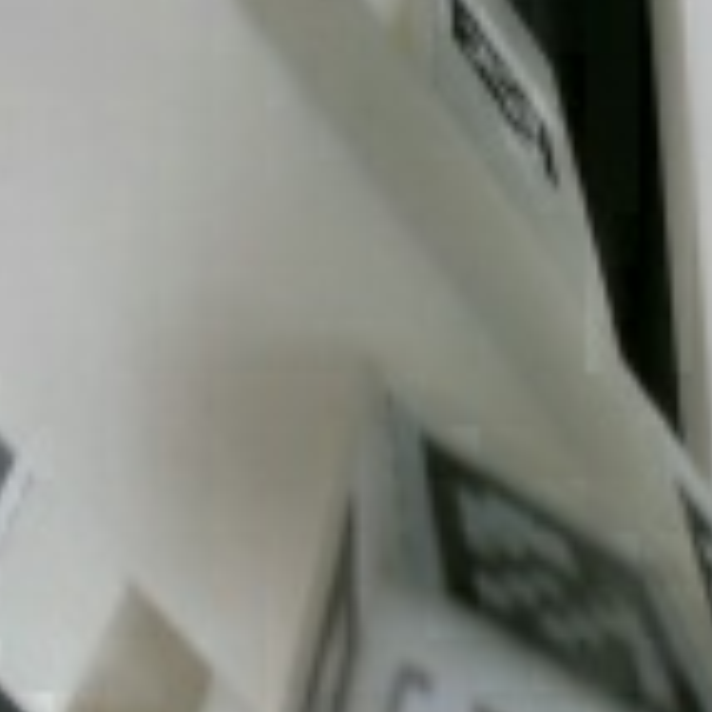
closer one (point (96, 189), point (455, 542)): point (455, 542)
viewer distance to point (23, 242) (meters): 0.093
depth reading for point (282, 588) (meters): 0.098
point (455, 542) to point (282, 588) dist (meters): 0.031
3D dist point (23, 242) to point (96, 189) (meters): 0.007
